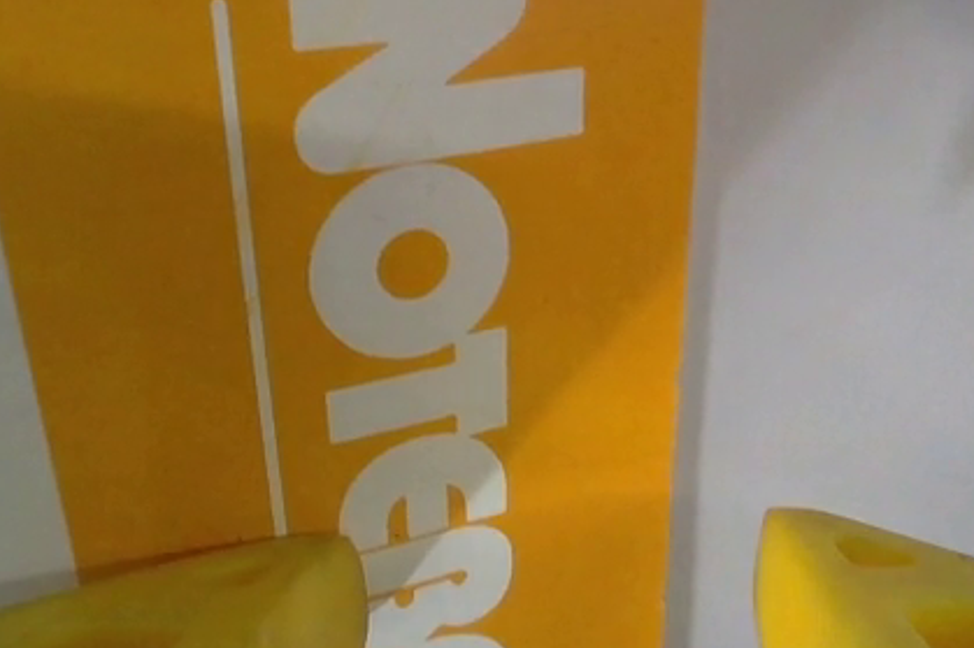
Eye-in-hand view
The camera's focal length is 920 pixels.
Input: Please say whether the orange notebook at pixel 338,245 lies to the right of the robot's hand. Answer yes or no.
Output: no
